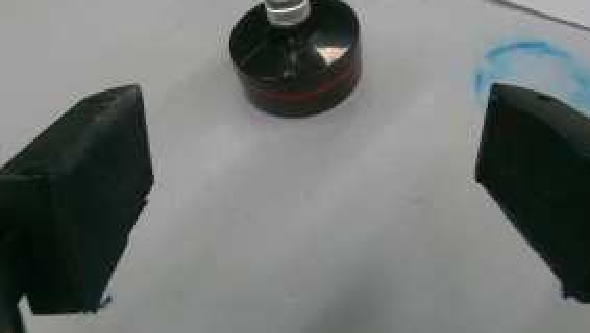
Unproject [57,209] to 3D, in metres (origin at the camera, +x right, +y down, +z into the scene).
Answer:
(-0.037, 0.007, 0.069)

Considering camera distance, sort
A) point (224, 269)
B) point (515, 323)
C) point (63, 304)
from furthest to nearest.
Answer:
point (224, 269) → point (515, 323) → point (63, 304)

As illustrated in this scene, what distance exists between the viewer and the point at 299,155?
17.3cm

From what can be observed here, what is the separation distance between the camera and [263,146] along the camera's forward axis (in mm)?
178

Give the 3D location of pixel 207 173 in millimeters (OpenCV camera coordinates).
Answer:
(-34, 3, 175)

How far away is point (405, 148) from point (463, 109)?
0.094 feet

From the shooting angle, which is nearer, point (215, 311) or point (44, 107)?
point (215, 311)

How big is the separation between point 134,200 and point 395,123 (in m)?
0.11

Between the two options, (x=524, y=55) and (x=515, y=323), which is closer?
(x=515, y=323)

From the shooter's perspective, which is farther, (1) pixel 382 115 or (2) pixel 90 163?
(1) pixel 382 115

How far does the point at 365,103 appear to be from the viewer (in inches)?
7.12

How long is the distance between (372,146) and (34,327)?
13.1cm

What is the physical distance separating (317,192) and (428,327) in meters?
0.06

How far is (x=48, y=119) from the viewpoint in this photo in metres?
0.21

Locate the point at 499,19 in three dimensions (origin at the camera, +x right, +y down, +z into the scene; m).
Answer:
(0.089, -0.064, 0.194)

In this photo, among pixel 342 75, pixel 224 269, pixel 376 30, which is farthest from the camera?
pixel 376 30

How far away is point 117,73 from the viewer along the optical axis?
0.22 m

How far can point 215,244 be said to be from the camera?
15.8 cm

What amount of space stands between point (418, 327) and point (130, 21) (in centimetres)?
20.6

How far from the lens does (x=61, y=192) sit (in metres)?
0.07

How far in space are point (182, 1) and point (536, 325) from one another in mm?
219

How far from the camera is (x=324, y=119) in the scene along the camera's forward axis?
7.09 inches

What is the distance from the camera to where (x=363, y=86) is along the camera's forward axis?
0.611 feet
